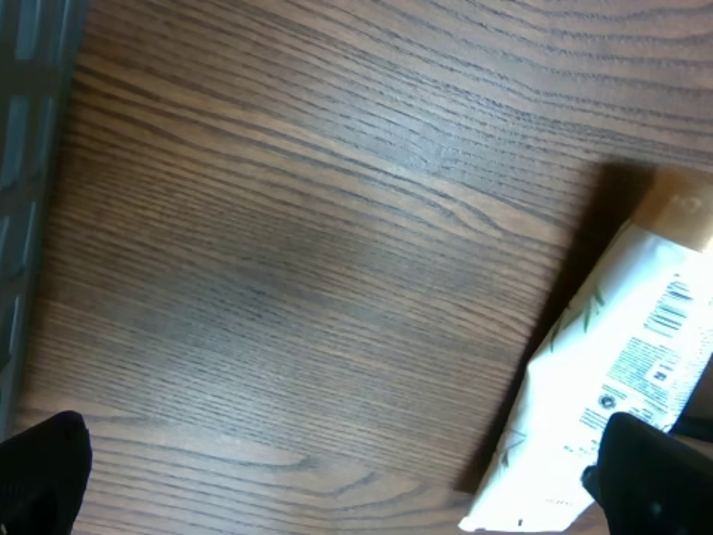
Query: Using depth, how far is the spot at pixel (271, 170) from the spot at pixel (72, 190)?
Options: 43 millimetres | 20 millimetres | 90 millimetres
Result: 90 millimetres
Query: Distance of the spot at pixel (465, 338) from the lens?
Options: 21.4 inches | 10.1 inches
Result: 10.1 inches
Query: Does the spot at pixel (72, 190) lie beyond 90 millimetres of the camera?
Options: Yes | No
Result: Yes
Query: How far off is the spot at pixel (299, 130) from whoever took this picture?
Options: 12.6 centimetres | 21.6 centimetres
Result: 21.6 centimetres
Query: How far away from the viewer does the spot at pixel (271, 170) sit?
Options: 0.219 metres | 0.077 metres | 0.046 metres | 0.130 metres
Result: 0.219 metres
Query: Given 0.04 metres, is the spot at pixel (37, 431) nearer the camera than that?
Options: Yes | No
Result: No
